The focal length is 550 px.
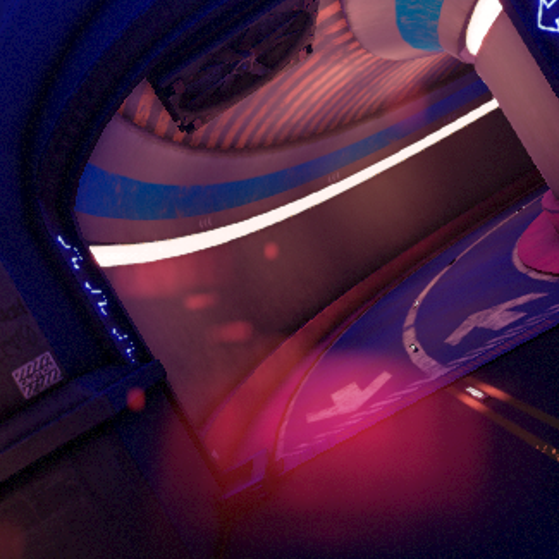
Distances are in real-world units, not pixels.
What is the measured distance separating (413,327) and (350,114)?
22.1 metres

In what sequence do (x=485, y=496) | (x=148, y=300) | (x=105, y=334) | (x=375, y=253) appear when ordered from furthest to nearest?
(x=375, y=253)
(x=148, y=300)
(x=105, y=334)
(x=485, y=496)

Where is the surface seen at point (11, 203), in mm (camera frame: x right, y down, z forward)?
(-6069, -1688, 11884)

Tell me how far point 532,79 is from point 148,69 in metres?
11.5

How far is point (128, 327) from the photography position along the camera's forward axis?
14.9 meters

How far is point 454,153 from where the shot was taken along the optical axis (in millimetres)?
50338

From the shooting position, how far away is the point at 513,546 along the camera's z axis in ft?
22.7

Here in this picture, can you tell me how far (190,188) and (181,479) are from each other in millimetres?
17395

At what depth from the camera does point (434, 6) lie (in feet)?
64.8

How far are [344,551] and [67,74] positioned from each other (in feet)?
38.6

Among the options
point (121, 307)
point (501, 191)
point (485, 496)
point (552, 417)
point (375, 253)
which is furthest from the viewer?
point (501, 191)

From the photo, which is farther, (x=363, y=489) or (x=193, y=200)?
(x=193, y=200)

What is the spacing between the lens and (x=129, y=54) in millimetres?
14407

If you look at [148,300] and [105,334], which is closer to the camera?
[105,334]

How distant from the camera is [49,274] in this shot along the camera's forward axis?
1211cm

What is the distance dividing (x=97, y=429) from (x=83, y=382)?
1021 mm

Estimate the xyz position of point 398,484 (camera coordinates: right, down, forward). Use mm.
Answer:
(2093, 3727, 10049)

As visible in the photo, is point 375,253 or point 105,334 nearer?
point 105,334

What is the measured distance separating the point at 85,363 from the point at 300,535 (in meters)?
5.52

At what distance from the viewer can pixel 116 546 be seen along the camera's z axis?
9776mm

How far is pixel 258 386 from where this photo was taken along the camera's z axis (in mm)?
24064

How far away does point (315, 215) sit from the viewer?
39977 millimetres

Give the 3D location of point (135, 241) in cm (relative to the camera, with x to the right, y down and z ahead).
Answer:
(-573, -143, 2116)
